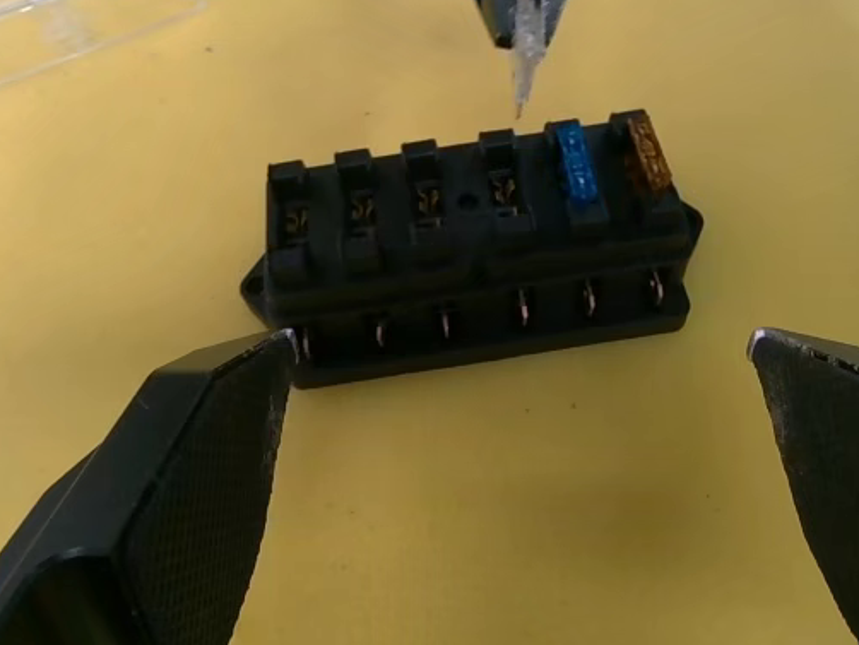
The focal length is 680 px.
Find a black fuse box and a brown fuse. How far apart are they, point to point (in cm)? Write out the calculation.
Black fuse box: at (423, 257), depth ~ 13.5 cm
Brown fuse: at (649, 170), depth ~ 13.9 cm
Offset in the image plane ~ 5.0 cm
Depth offset = 13.9 - 13.5 = 0.4 cm
Total distance = sqrt(offset in the image plane**2 + depth offset**2) = sqrt(5.0**2 + 0.4**2) = 5.0 cm
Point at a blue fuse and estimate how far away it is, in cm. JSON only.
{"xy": [580, 178], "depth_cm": 13.9}
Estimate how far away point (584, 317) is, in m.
0.144
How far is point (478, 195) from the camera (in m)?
0.144
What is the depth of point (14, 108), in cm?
21.6
